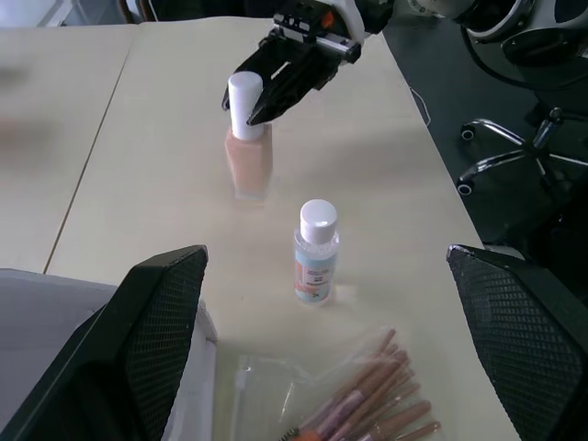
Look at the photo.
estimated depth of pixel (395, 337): 27.2 centimeters
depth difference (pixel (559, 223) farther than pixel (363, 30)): 53.8 centimeters
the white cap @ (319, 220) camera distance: 22.0 centimeters
